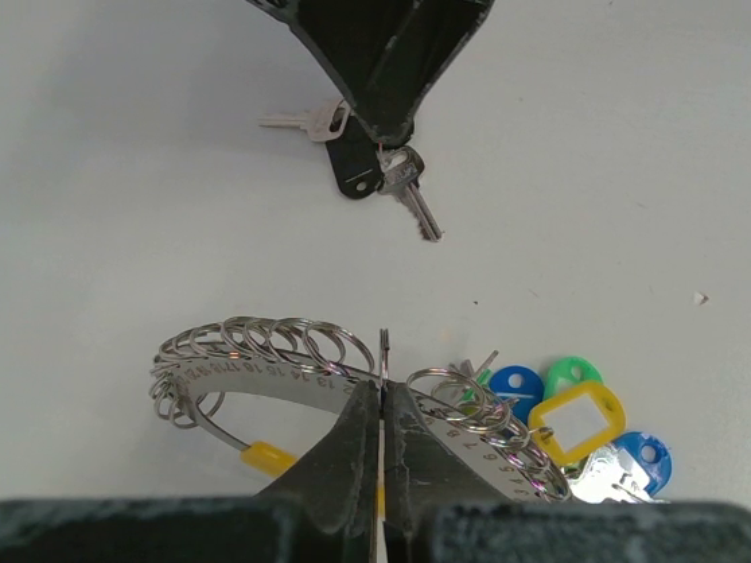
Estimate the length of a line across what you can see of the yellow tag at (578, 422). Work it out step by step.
Real span ≈ 2.2 cm
Opposite edges: (561, 394), (595, 449)
Span in the image = √((595 - 561)² + (449 - 394)²) = 65 px
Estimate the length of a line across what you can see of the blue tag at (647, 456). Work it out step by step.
Real span ≈ 2.1 cm
Opposite edges: (629, 431), (666, 482)
Span in the image = √((666 - 629)² + (482 - 431)²) = 63 px
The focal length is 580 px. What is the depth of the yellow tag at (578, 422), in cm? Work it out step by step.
Depth = focal length · real span / span in the image = 580 · 2.2 / 65 = 19.6 cm
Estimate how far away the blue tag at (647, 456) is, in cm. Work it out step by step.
Depth = focal length · real span / span in the image = 580 · 2.1 / 63 = 19.3 cm
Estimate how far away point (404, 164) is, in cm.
27.1
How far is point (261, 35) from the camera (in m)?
0.322
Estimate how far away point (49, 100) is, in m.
0.347
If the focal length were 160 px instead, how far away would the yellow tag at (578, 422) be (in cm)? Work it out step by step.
Depth = focal length · real span / span in the image = 160 · 2.2 / 65 = 5.4 cm
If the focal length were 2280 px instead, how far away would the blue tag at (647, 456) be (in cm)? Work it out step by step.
Depth = focal length · real span / span in the image = 2280 · 2.1 / 63 = 76.0 cm
